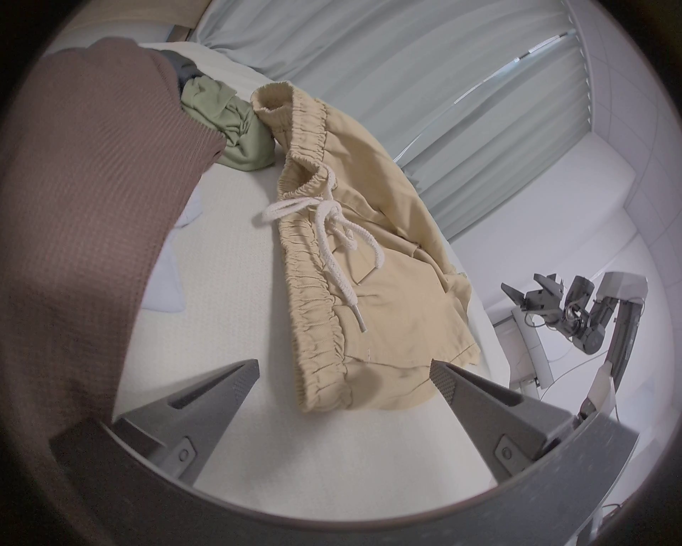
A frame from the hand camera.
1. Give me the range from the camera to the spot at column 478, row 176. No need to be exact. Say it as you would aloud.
one hundred thirty-one centimetres
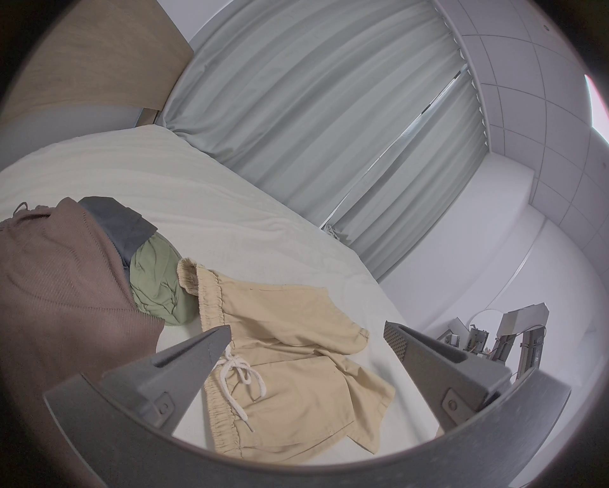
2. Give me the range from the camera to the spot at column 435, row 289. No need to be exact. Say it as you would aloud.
one hundred seventy-two centimetres
